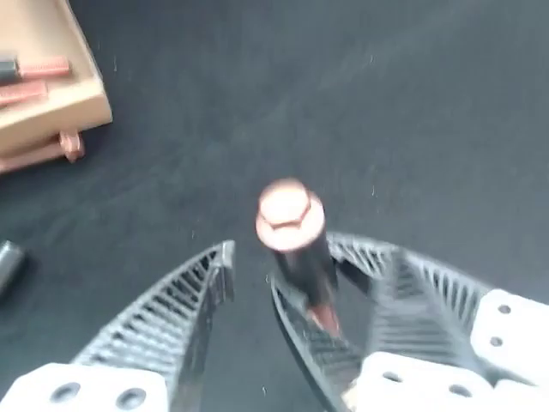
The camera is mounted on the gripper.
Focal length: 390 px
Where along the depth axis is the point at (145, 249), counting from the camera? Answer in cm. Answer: 24.5
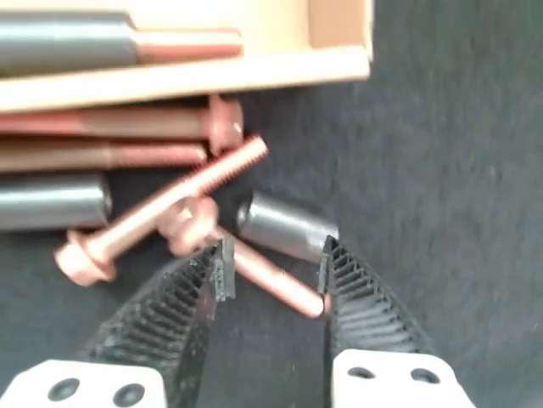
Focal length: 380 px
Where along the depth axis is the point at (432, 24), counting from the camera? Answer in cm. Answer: 14.1
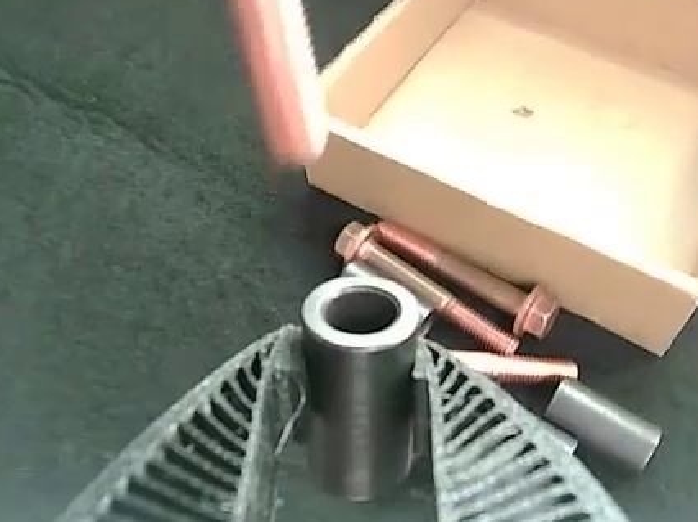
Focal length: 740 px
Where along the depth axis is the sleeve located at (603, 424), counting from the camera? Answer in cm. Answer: 22.6
